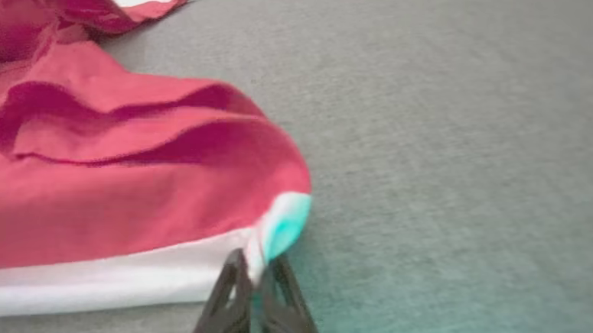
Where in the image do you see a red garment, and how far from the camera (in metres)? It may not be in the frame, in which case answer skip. (51,182), 0.106 meters
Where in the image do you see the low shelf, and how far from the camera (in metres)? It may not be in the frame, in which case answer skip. skip
